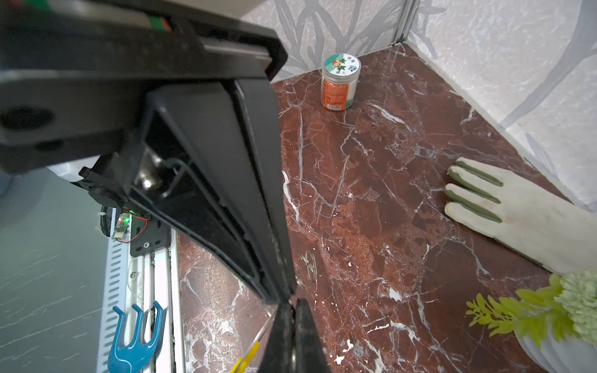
Query: If the photo were mistakenly rotated 180 degrees and then flipped top-to-bottom, which side of centre would the pale glove be on, left or right? Format: JSON
Result: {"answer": "left"}
Query: After exchanging the two side halves of this picture, would the right half contain the pale glove? Format: JSON
Result: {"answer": "no"}
